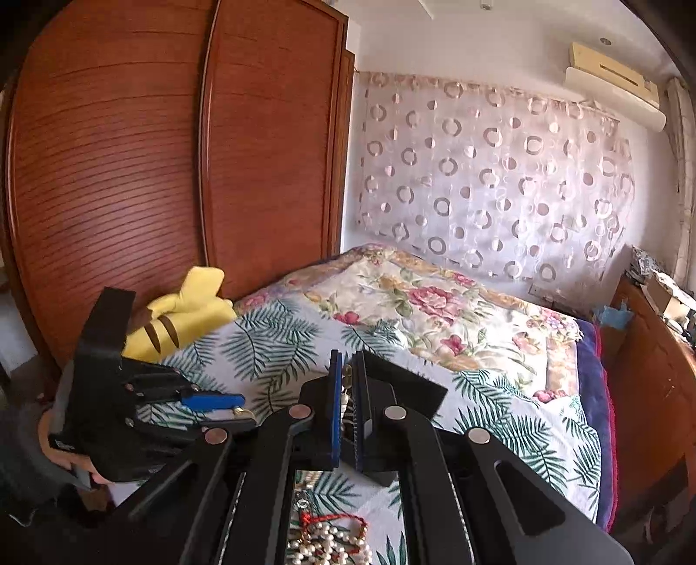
the point at (285, 360) z distance from camera	407 millimeters
d(the point at (226, 294), the wooden wardrobe at (173, 174))	523 millimeters
depth at the point at (205, 380)	349 millimeters
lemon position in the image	not visible
floral quilt position in the image	(435, 304)
distance from camera to the box at (409, 387)	323 millimeters
